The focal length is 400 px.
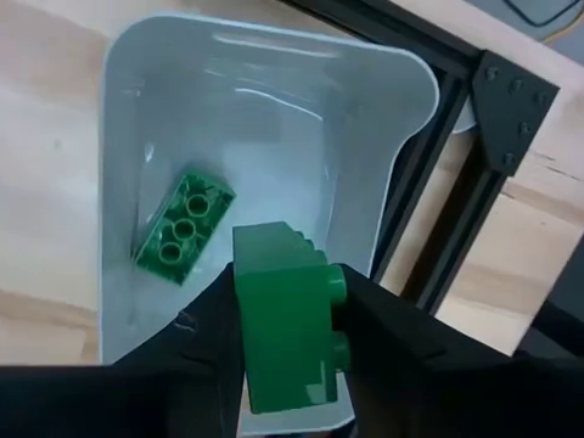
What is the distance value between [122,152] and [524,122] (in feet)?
0.79

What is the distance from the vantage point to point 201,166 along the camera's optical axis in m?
0.24

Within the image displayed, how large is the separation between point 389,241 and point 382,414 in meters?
0.20

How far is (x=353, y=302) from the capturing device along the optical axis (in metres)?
0.09

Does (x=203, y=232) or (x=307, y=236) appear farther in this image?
(x=307, y=236)

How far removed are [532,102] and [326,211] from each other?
0.14 m

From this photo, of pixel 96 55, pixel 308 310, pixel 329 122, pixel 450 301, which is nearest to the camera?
pixel 308 310

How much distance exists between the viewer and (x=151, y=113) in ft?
0.72

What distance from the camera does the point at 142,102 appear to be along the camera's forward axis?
0.21 meters

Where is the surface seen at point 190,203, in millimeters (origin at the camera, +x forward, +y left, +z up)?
(219, 57, 9)

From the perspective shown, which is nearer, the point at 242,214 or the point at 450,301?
the point at 242,214

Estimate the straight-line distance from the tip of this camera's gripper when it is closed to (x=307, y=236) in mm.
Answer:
155

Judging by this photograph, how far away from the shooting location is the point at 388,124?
209mm

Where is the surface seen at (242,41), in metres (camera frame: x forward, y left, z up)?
(0.171, 0.022, 0.077)

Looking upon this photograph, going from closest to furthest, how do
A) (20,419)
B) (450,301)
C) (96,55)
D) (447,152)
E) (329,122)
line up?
(20,419) < (96,55) < (329,122) < (447,152) < (450,301)

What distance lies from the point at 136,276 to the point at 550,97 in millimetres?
281

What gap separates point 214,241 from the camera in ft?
0.82

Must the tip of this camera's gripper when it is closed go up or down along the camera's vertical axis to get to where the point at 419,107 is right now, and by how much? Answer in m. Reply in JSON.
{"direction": "up", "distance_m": 0.068}

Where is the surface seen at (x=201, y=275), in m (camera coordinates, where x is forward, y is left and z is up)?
(0.253, 0.059, -0.036)

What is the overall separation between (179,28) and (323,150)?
0.405ft

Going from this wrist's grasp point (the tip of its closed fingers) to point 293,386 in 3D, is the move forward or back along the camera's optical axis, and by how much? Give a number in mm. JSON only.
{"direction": "back", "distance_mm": 22}

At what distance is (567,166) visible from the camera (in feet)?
1.01

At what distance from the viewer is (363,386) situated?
0.08 m

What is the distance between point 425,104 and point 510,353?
0.27 meters

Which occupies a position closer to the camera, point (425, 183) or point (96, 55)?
point (96, 55)

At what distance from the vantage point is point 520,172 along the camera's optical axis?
29.9 centimetres

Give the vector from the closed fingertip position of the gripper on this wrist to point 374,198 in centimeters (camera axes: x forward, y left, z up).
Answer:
(11.6, -4.4, 2.9)
